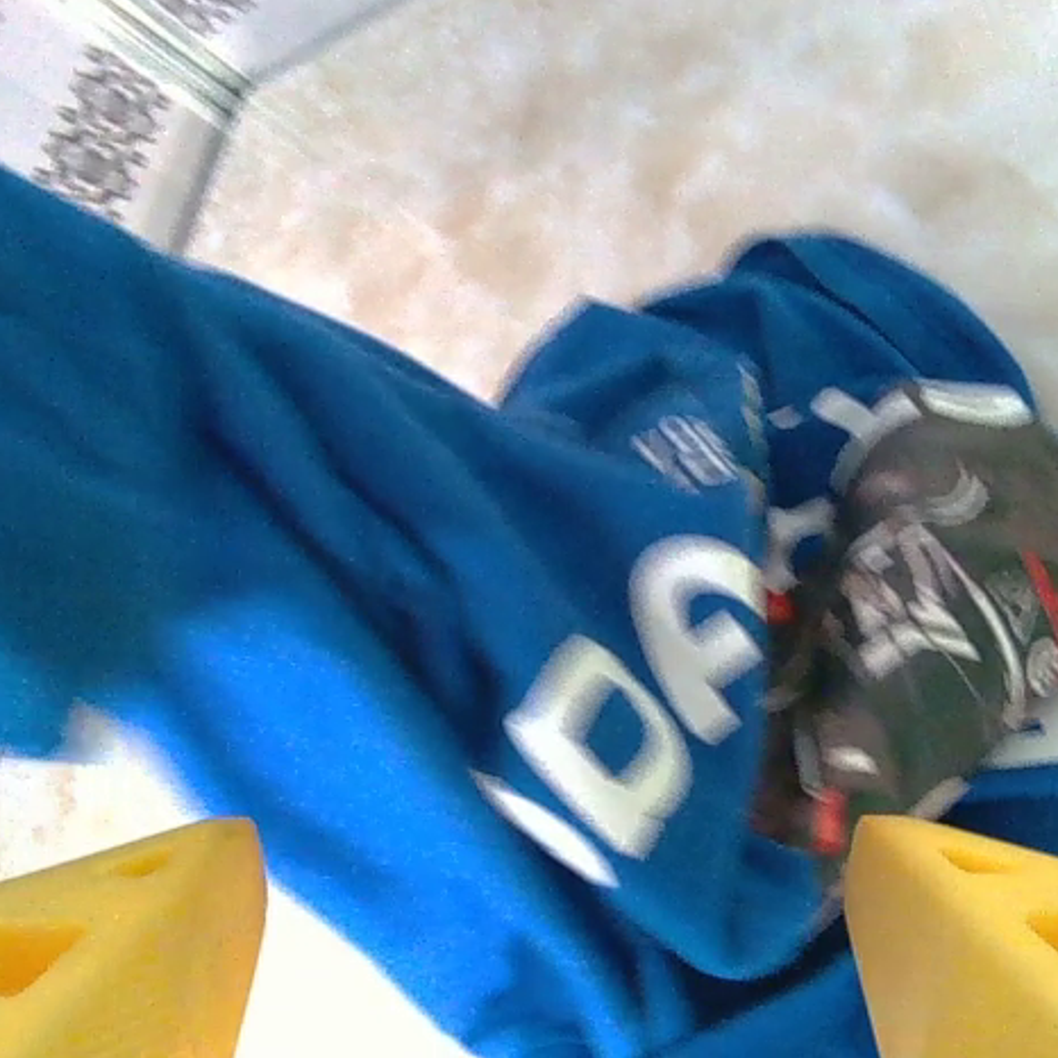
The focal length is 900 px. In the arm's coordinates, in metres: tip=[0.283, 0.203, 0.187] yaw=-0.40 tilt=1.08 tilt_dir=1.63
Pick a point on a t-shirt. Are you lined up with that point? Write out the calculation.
T-shirt: pixel (343, 652)
Where the gripper would land if lowered vertically: (1022, 916)
Offset right in the picture ≈ -0.038 m
Offset up in the picture ≈ 0.031 m
Picture right, in the arm's axes = (cos(yaw), sin(yaw)) = (cos(-0.40), sin(-0.40)) = (0.921, -0.389)
Picture up, in the arm's axes = (-sin(yaw), cos(yaw)) = (0.389, 0.921)
Move = offset right × picture right + offset up × picture up = -0.038 × (0.921, -0.389) + 0.031 × (0.389, 0.921) = (-0.023, 0.043) m
Goal = tip + move = (0.283, 0.203) + (-0.023, 0.043) = (0.260, 0.246) m
Distance to move = √((-0.023)² + 0.043²) = 0.049 m
Lined up (within 0.02 m)? 0.049 ≥ 0.02, so no
